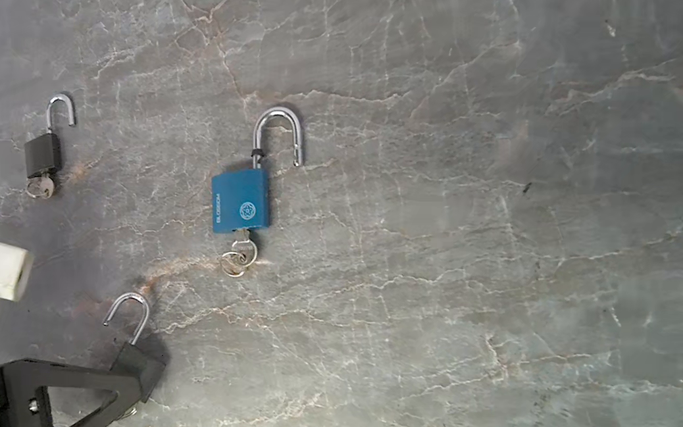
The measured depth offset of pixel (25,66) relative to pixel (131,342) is 0.07 m.
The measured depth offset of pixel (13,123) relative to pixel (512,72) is 0.10 m.
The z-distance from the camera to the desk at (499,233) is 0.25 m.
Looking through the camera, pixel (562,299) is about 0.24 m away.
